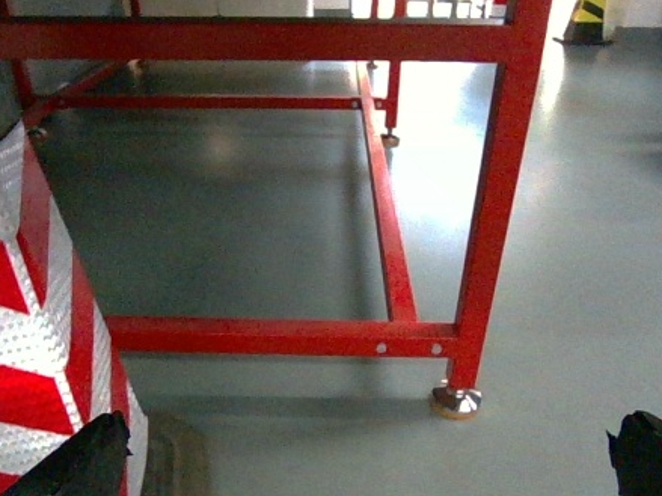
Say the depth of the spot at pixel x=400, y=495.
794 mm.
Tell me the distance between the camera and the spot at pixel x=468, y=377.
905 mm.
Judging from the image, how far is the spot at pixel x=480, y=38 from the spot at pixel x=468, y=377?
485 mm.
Could you figure out which of the spot at pixel x=504, y=421 and the spot at pixel x=394, y=110 is farther away?
The spot at pixel x=394, y=110.
Depth reading at the spot at pixel x=426, y=380?
1004 mm.
